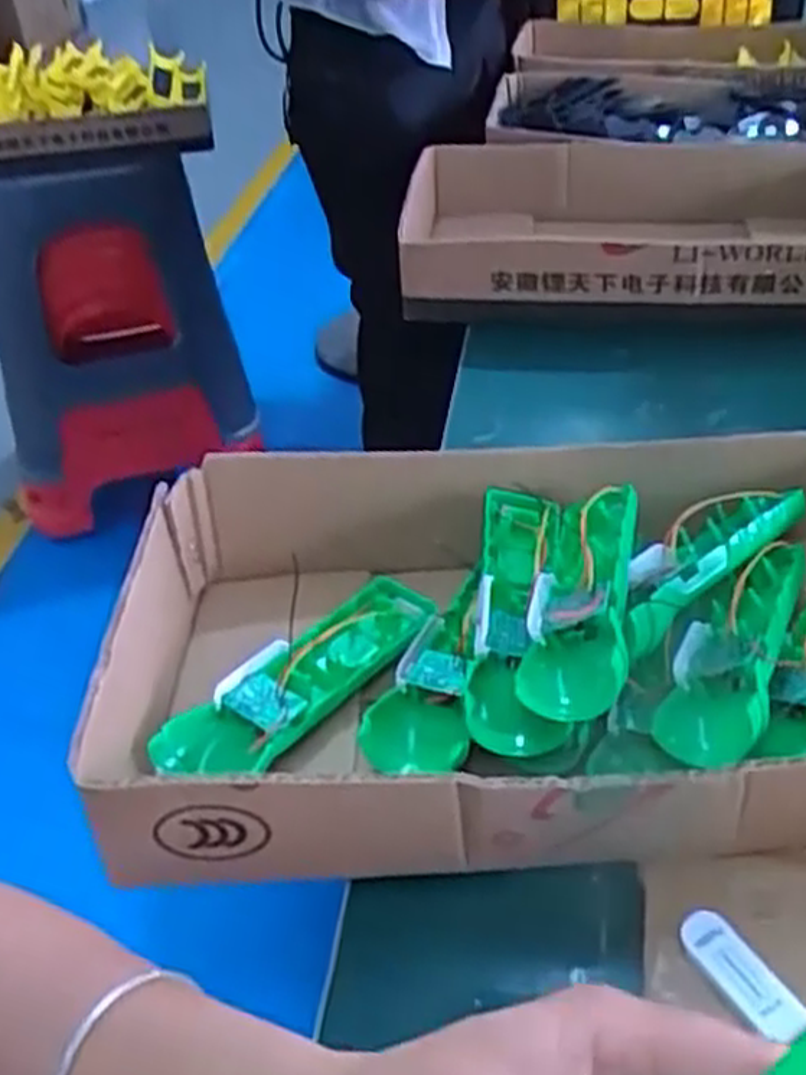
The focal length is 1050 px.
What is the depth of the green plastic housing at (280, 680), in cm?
52.7
